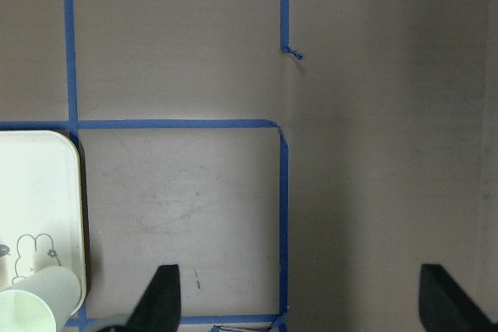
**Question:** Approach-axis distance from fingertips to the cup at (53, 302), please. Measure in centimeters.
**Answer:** About 21.0 cm

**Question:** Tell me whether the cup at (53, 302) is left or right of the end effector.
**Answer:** Left

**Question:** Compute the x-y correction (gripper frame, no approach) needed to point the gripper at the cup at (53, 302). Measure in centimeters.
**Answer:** Left: 22.8 cm; down: 13.4 cm

